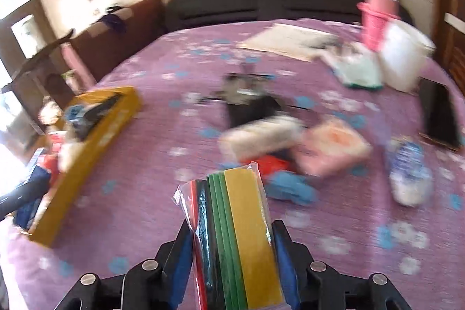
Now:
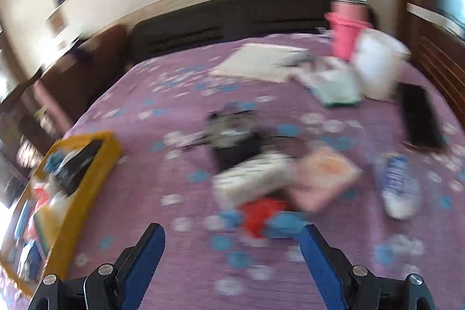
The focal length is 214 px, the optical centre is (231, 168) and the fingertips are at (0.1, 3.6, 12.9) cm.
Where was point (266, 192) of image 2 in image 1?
[271, 149]
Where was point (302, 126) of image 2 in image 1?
[319, 100]
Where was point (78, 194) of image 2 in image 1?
[91, 142]
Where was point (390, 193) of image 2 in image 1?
[399, 176]
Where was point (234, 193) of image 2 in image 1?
[239, 145]
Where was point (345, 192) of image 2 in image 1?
[351, 166]
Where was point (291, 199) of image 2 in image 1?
[295, 161]
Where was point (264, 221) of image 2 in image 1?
[263, 177]
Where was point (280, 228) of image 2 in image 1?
[279, 186]
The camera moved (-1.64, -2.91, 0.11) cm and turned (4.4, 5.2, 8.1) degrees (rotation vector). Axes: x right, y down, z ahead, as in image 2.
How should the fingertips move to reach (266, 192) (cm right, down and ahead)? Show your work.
In image 1: (271, 149)
Lens distortion: small
Corrected for the turn = (271, 149) rotated by (-4.4, -5.2, -8.1) degrees = (249, 162)
Disparity in y = 162 − 192 = -30 px
Pixels from centre = 162 − 168 = -6 px
Depth = (focal length × move down − pixels from centre × move ahead) / disparity = (214 × (-2.91) − (-6) × 0.11) / (-30) = (-622.74 − (-0.66)) / (-30) = -622.08 / (-30) = 20.7 cm
Right of the camera = (x − centre x) × depth / focal length = (266 − 231) × 20.7 / 214 = 3.4 cm
Down from the camera = (y − centre y) × depth / focal length = (192 − 168) × 20.7 / 214 = 2.3 cm
Offset = (right, down, depth) − fingertips = (3.4, 2.3, 20.7) − (0.1, 3.6, 12.9) = (3.3, -1.3, 7.8) cm
Is that point where the fingertips would close? no
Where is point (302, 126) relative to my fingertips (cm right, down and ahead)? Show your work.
In image 1: (319, 100)
Lens distortion: too large to triangulate
Estimated depth ≈ 29.4 cm
Right of the camera ≈ 10.3 cm
Down from the camera ≈ -6.2 cm
Offset = (right, down, depth) − fingertips = (10.3, -6.2, 29.4) − (0.1, 3.6, 12.9) = (10.2, -9.8, 16.5) cm
Is that point where the fingertips would close? no
